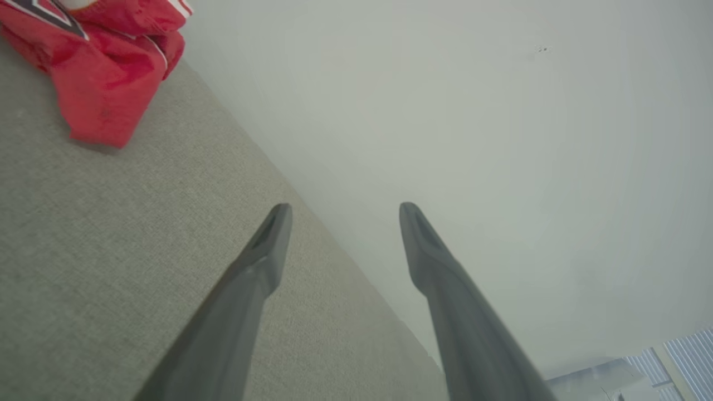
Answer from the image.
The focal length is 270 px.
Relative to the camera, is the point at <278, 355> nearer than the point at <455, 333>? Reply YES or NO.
NO

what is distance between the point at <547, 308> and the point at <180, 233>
It's about 104.1 centimetres.

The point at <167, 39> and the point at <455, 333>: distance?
Roughly 30.5 centimetres.

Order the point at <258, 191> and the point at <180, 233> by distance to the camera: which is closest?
The point at <180, 233> is closer.

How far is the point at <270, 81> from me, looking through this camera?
Maybe 56.9 centimetres.

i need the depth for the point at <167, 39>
23.3 centimetres or so.

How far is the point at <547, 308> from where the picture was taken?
About 84.4 centimetres from the camera.

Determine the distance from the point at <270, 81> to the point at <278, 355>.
It comes to 51.3 centimetres.

